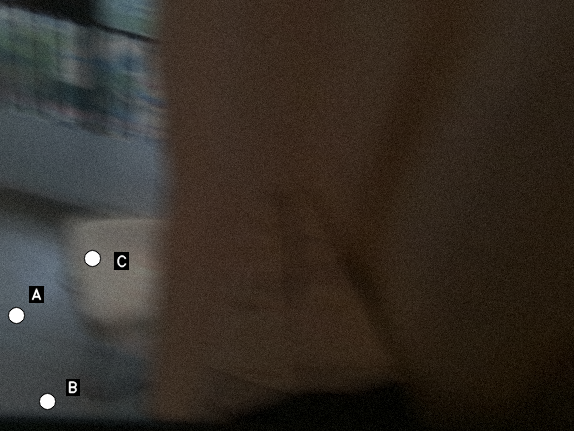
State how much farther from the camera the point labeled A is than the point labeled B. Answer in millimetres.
235

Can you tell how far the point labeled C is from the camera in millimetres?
1251

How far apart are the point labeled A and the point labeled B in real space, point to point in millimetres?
415

